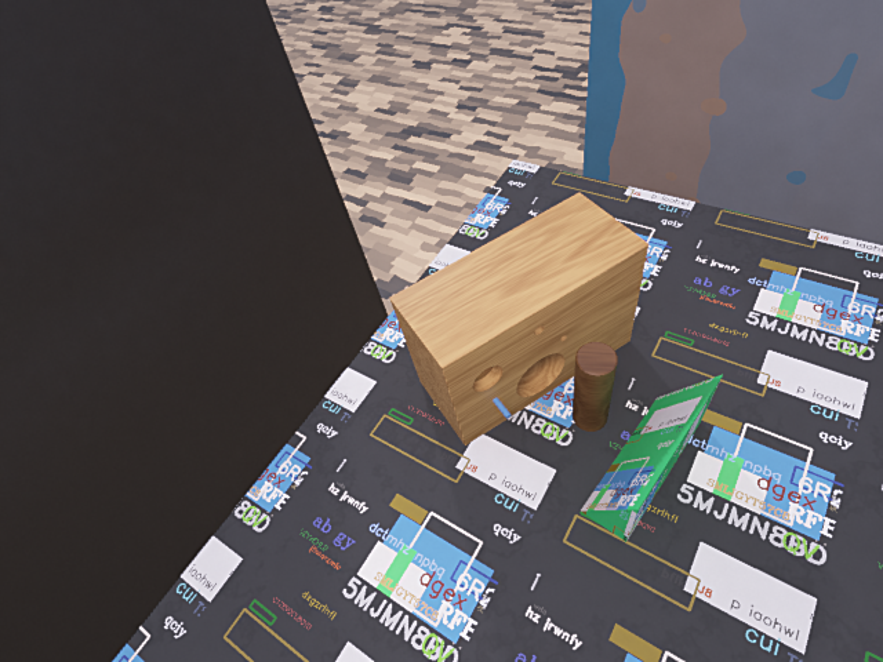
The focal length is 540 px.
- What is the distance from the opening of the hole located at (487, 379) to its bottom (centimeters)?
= 1
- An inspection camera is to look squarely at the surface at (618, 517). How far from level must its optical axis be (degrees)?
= 0
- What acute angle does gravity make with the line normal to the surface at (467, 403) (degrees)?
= 90
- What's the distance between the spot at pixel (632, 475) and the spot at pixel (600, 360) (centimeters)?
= 8
